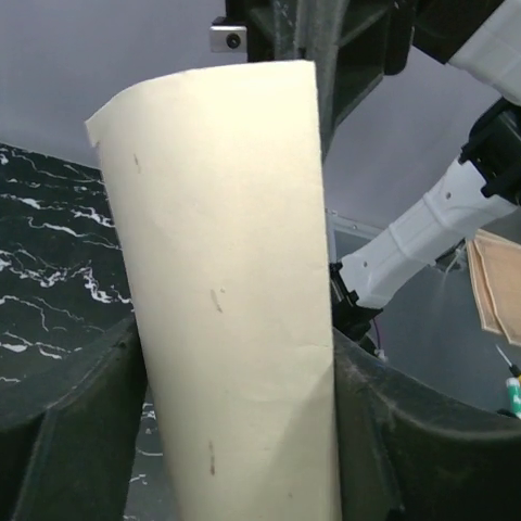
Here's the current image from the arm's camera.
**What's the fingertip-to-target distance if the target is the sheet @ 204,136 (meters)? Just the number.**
0.071

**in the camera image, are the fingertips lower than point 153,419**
no

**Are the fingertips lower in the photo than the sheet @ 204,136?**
yes

